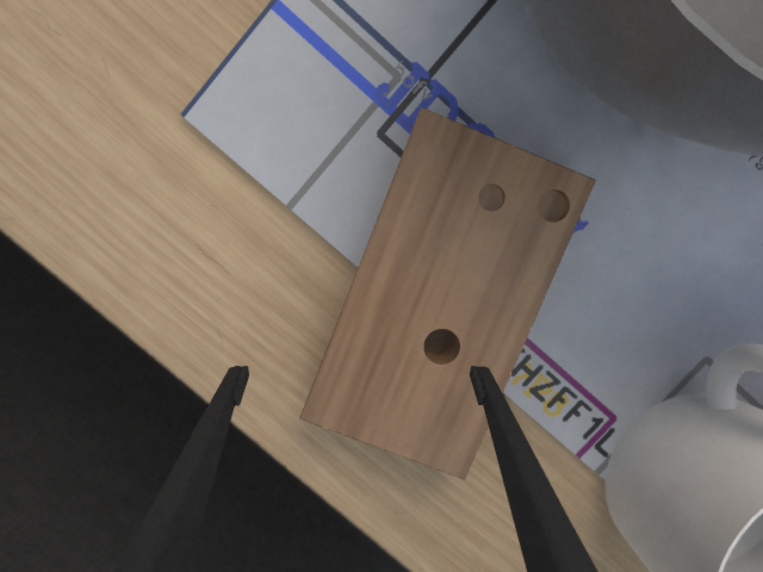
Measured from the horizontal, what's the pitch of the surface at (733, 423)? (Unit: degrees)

about 89°

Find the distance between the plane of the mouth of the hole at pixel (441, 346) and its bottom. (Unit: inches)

about 0.6 in

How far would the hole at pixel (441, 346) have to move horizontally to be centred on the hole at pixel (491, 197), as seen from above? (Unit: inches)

about 2.4 in

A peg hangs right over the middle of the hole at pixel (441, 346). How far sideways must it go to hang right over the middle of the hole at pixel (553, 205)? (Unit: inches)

about 2.7 in

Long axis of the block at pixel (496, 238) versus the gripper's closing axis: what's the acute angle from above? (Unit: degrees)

about 69°

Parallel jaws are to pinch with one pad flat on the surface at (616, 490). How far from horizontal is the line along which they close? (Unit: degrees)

about 2°

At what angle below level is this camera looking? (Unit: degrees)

about 83°

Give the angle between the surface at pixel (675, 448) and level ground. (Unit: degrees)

about 89°

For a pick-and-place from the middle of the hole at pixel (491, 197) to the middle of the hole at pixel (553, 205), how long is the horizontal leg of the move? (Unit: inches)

about 0.9 in

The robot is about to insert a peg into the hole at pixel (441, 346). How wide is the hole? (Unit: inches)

about 0.6 in

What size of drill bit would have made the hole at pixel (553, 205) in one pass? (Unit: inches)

about 0.5 in

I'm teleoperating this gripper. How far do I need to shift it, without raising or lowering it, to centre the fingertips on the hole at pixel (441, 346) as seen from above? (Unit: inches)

about 1.2 in

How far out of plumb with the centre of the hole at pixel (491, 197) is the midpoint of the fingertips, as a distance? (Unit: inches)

about 3.1 in

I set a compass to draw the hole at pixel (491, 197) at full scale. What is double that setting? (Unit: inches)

about 0.4 in

